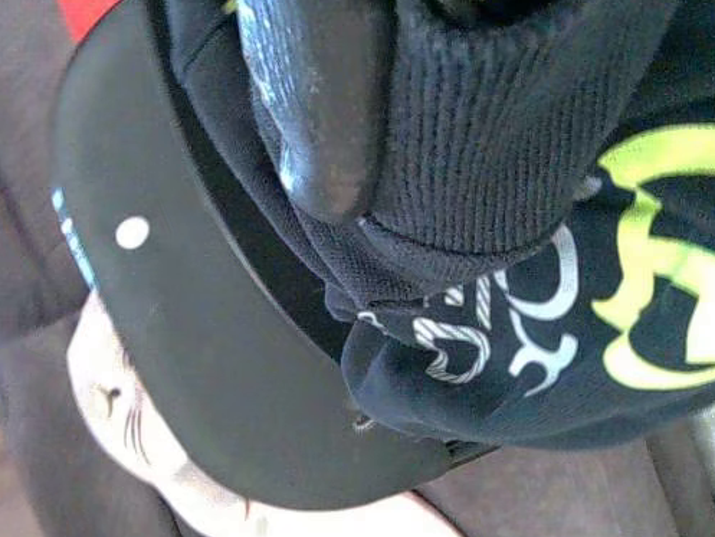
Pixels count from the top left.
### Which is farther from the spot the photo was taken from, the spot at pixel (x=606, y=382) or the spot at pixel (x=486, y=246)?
The spot at pixel (x=606, y=382)

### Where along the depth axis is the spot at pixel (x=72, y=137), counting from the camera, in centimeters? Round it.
About 35 centimeters

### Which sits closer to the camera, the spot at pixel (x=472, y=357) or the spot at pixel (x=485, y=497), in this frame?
The spot at pixel (x=472, y=357)

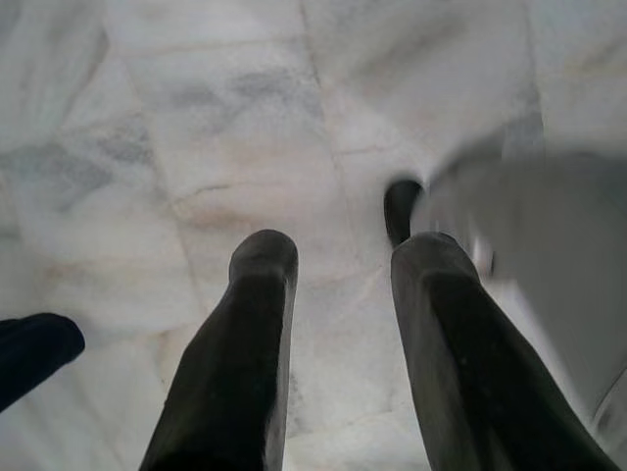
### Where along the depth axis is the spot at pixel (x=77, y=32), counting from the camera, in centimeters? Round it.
About 55 centimeters

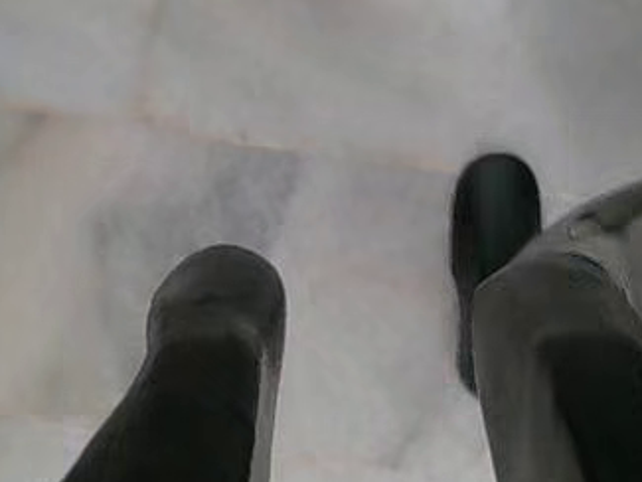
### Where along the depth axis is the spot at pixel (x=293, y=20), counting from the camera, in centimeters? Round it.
About 57 centimeters

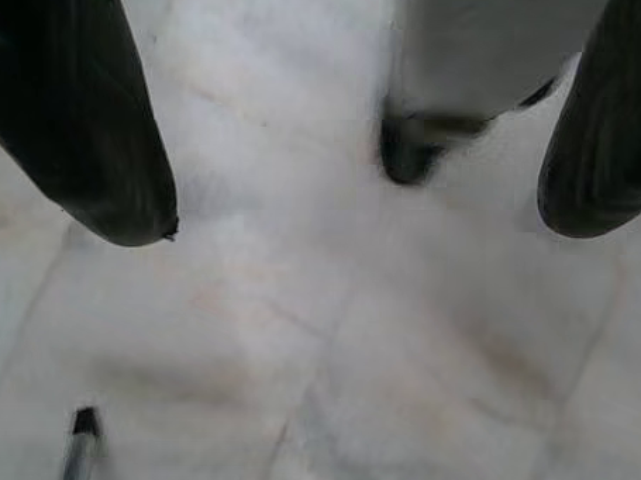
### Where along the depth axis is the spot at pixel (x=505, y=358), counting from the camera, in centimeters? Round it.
About 58 centimeters

